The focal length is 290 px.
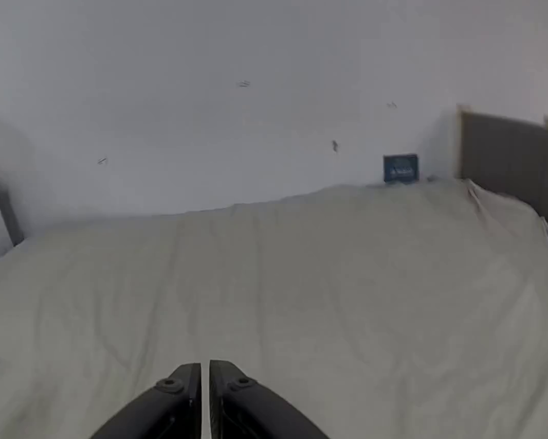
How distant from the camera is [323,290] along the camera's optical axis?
0.55 metres

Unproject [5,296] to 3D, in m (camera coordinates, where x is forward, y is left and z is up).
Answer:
(0.740, 0.985, -0.283)

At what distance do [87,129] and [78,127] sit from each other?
4.3 centimetres

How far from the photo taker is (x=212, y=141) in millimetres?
1123

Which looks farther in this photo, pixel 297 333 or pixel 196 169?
pixel 196 169

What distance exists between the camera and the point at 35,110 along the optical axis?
0.93 metres

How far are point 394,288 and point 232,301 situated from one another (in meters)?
0.31

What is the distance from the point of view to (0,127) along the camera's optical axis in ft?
2.95

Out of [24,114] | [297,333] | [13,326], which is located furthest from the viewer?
[24,114]

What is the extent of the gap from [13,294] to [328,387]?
1.10 metres

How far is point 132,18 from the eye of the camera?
2.935ft

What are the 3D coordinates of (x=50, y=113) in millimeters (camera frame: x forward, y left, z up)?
(945, 927, 483)

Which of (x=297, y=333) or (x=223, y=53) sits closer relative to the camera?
(x=297, y=333)

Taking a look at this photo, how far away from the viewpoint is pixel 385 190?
0.94m

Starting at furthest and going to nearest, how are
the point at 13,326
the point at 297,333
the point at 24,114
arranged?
the point at 24,114 > the point at 13,326 > the point at 297,333

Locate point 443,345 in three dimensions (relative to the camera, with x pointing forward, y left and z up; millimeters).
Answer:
(372, -262, -177)

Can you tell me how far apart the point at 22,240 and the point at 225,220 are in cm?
110.7

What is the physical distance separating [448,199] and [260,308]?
62.7cm

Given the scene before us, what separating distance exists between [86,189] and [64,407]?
1.00 meters

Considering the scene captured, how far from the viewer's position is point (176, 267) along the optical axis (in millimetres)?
753

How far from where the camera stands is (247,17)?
0.98m

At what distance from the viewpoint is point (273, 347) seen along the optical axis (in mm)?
440

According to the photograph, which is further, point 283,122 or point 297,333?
point 283,122
